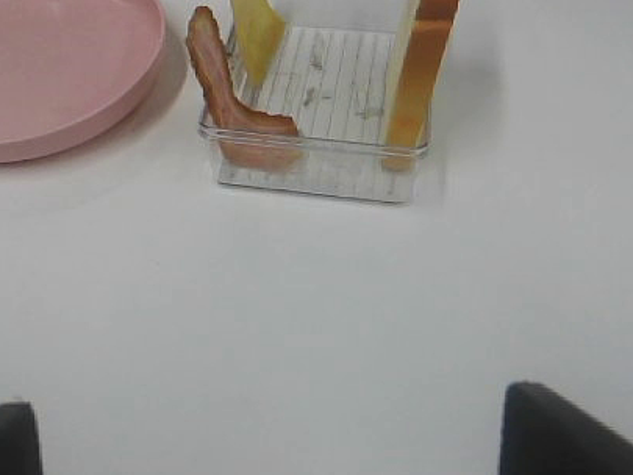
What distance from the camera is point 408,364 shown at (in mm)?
402

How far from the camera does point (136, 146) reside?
50.2 centimetres

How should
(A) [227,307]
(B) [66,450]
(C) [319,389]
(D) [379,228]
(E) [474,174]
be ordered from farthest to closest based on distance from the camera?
1. (E) [474,174]
2. (D) [379,228]
3. (A) [227,307]
4. (C) [319,389]
5. (B) [66,450]

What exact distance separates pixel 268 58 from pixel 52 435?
304 mm

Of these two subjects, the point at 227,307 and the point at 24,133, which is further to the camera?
the point at 24,133

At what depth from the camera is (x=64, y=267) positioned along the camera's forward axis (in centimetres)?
43.6

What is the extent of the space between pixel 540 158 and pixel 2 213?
0.332 metres

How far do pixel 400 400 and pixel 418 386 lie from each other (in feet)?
0.040

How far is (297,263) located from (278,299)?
2.7cm

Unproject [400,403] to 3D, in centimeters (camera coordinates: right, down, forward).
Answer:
(4.1, 8.2, 38.8)

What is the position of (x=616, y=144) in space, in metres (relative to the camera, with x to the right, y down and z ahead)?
(0.188, -0.058, 0.511)

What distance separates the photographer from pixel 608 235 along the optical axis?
18.18 inches

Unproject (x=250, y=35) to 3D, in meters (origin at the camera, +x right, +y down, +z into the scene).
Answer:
(-0.044, -0.136, 0.525)

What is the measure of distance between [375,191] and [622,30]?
0.822ft

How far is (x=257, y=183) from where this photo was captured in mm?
477

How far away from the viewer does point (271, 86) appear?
54.2cm

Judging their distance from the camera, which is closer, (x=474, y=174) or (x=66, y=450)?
(x=66, y=450)

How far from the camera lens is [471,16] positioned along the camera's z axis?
0.598 metres

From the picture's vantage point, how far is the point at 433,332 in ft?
1.362

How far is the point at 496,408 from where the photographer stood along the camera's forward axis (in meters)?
0.388

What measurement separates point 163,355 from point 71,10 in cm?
31.4

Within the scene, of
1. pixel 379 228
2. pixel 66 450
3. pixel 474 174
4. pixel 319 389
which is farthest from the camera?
pixel 474 174

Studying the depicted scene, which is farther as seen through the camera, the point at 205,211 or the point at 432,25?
the point at 205,211
